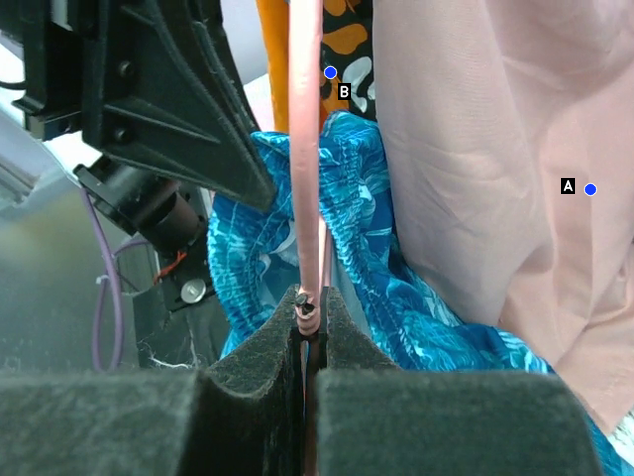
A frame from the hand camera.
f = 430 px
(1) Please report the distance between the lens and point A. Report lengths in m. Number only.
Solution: 0.284
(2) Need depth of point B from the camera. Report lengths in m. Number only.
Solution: 0.300
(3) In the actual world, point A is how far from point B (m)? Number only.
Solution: 0.196
